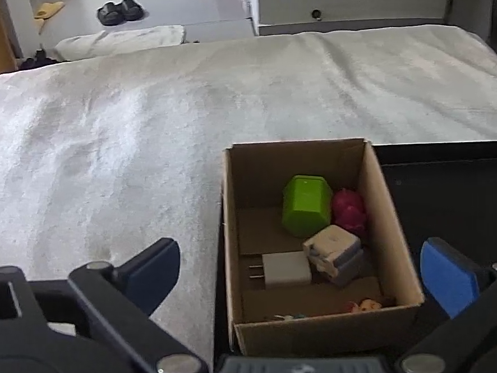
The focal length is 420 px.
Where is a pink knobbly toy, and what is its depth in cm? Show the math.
Position in the image: (350, 209)
Endpoints: (331, 213), (367, 213)
Apparent span = 367 - 331 = 36 px
Real span ≈ 3.6 cm
Depth = focal length * real span / apparent span = 420 * 3.6 / 36 = 42.0 cm
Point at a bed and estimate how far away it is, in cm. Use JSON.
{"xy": [94, 129], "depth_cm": 59.2}
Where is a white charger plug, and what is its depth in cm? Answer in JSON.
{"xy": [286, 269], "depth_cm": 37.9}
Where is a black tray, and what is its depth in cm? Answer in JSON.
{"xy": [475, 185], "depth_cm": 49.1}
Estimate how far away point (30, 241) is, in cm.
41.3
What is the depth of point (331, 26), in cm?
174.6
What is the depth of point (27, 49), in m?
1.550
